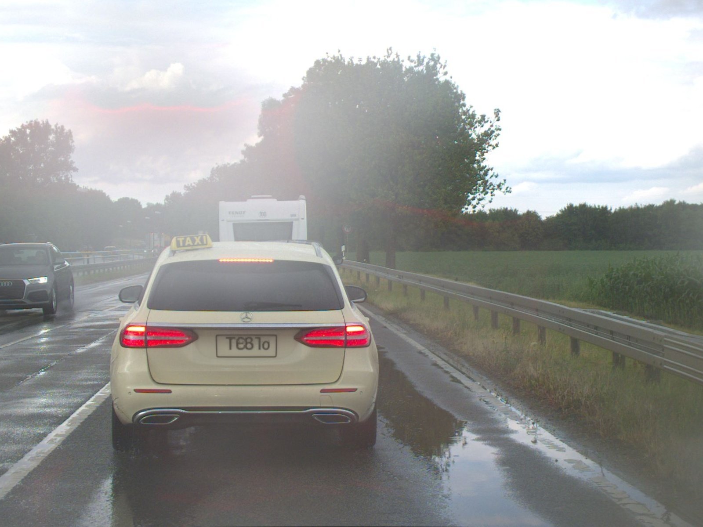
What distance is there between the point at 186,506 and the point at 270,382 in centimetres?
92

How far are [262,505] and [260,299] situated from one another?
1471mm

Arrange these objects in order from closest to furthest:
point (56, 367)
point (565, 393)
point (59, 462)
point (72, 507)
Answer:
point (72, 507) → point (59, 462) → point (565, 393) → point (56, 367)

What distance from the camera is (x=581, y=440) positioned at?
11222 mm

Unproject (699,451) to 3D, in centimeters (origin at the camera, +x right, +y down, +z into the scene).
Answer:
(224, 120, 970)

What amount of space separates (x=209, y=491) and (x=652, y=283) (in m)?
35.4

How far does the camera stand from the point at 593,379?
14.4 meters

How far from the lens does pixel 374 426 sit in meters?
9.64

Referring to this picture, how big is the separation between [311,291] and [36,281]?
23.8 metres

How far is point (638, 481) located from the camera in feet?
30.8

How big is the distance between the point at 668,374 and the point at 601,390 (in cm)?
87

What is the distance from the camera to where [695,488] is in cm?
881

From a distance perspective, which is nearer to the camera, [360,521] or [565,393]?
[360,521]

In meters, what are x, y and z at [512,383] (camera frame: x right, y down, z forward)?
(1.65, 1.22, 15.38)

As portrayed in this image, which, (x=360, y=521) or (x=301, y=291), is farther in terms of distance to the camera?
(x=301, y=291)

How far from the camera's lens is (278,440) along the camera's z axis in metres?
9.39

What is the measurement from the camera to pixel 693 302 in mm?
39927

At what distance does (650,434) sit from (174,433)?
3.54m

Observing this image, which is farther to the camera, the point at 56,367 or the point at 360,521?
the point at 56,367

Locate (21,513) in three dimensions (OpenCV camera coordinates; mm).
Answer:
(-1828, 1376, 8325)

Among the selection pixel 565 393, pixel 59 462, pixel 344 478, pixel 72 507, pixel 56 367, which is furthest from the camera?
pixel 56 367

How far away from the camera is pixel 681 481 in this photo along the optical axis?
9076mm

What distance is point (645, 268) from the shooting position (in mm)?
45548
